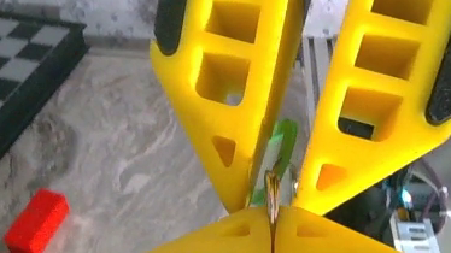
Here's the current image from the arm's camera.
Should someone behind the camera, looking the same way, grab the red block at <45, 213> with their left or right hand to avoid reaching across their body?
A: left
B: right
A
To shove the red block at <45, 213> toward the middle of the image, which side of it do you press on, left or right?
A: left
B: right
A
